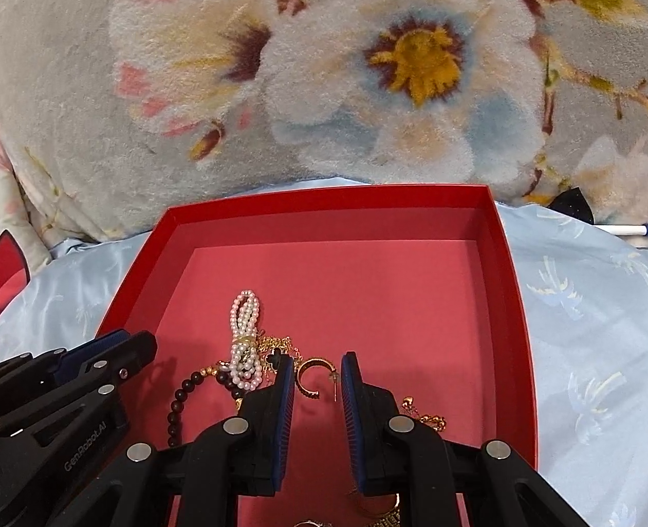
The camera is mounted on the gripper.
Input: From the spot at pixel (432, 282), how far is the spot at pixel (556, 477), in metres? A rough figure will do.
Output: 0.15 meters
Input: From the spot at pixel (238, 254), how far is the spot at pixel (549, 293), in metres? A rough figure will do.
Output: 0.23 meters
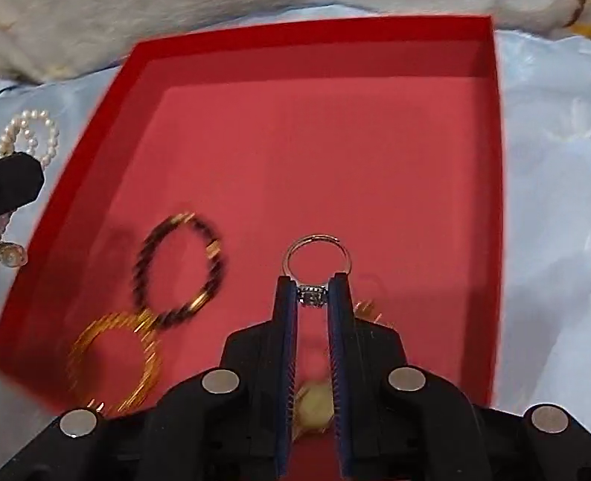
Input: From the spot at pixel (388, 342), how far is the spot at pixel (94, 177), in metres? A rough figure will do.
Output: 0.25 meters
Input: From the spot at pixel (41, 400), how far is the spot at pixel (550, 201), in metres? A rough figure will do.
Output: 0.28 meters
